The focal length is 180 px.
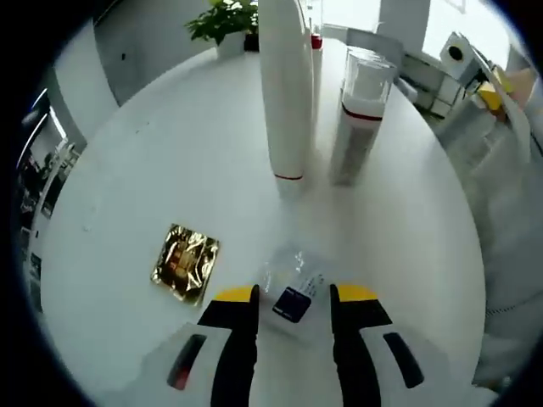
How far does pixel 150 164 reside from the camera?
20.6cm

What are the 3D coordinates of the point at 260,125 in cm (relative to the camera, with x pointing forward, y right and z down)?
(23.0, -4.1, -11.7)

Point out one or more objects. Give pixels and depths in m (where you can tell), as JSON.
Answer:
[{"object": "dark blue label", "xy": [294, 294], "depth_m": 0.122}, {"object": "round white table", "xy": [170, 153], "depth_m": 0.213}, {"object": "dark red ring", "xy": [360, 119]}, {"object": "crinkled gold foil packet", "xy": [184, 263], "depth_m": 0.135}]

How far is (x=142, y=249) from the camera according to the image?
14.1 cm

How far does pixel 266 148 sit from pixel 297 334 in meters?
0.191

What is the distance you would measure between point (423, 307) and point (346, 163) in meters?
0.149

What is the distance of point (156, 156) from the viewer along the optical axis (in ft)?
0.699

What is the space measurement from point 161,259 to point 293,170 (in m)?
0.147

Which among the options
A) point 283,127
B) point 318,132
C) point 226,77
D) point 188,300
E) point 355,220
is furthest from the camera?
point 226,77

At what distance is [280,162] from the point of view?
0.397 feet

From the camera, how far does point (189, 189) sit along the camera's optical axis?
0.579 ft

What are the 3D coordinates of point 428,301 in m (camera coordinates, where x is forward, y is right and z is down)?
(0.110, 0.126, 0.084)

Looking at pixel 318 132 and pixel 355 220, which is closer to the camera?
pixel 355 220

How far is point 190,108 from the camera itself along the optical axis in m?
0.285

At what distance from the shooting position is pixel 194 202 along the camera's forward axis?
168 mm

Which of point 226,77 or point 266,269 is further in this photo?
point 226,77

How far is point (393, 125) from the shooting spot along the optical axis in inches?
9.19

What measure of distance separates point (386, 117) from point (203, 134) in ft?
0.978
